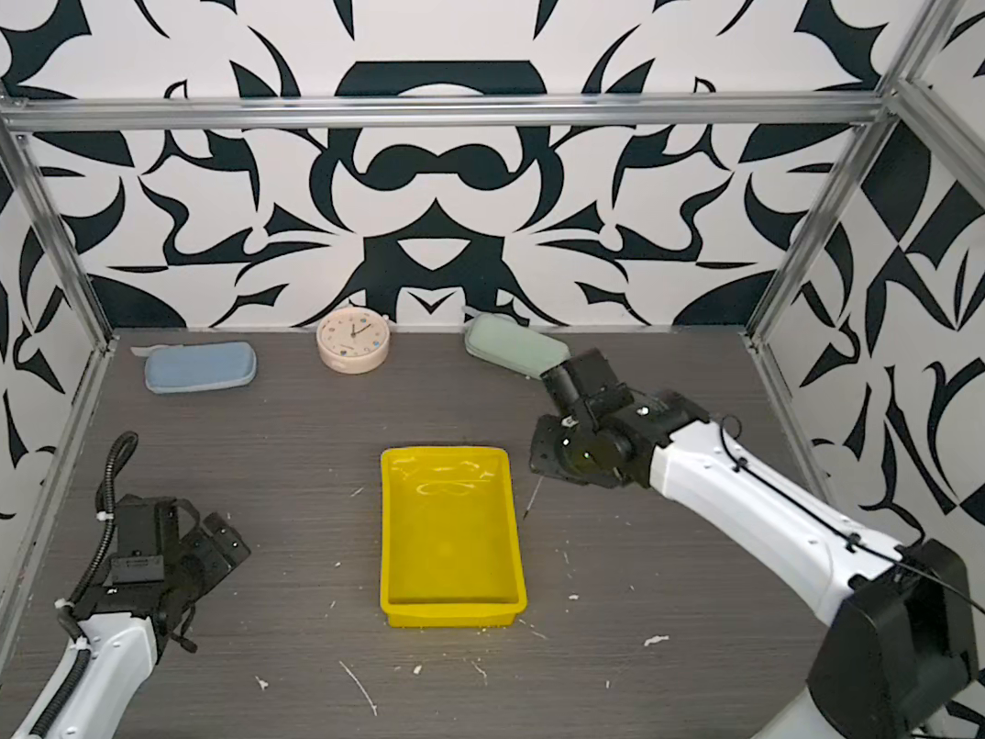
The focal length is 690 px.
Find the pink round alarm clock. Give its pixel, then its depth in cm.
(351, 341), 118.4 cm
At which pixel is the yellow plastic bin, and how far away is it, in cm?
(452, 555), 95.9 cm
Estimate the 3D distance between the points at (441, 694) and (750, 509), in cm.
48.3
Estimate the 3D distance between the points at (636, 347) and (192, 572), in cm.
85.4
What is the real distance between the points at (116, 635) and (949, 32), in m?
1.15
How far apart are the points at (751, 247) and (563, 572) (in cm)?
63.7
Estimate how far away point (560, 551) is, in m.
0.97
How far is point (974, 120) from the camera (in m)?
0.83
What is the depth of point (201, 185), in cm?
105.5
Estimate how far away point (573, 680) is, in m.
0.86
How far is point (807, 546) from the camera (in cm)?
48.8
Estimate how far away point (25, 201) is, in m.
1.04
